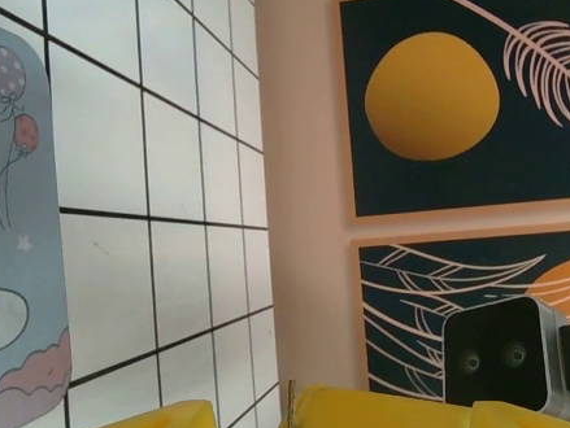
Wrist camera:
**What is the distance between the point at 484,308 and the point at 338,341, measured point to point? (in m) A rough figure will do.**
0.54 meters.

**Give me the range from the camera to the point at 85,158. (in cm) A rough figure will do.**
33 centimeters.

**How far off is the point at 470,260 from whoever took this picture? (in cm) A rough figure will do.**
66 centimeters.

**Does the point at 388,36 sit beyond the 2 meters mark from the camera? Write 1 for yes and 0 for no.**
0

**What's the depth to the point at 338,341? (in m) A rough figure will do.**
0.70 meters.

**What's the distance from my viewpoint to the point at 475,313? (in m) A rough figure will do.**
0.19 meters.

